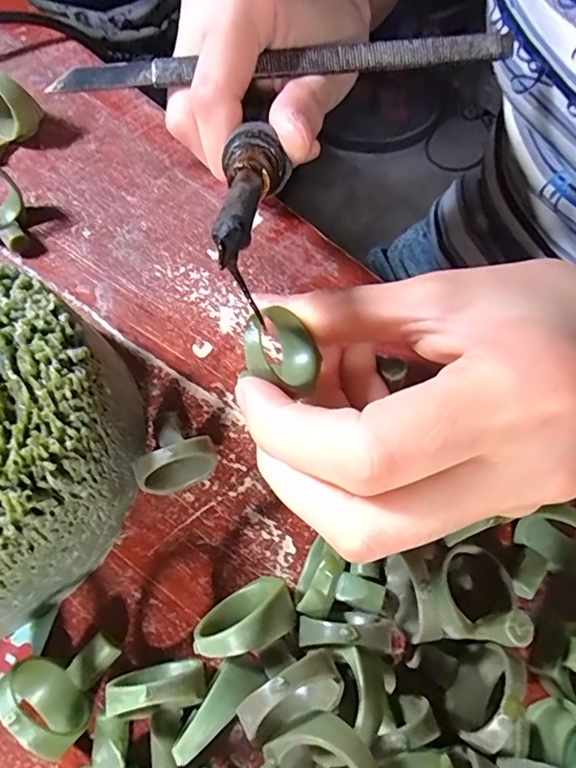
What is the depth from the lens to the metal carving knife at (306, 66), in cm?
17.7
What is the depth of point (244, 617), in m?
0.123
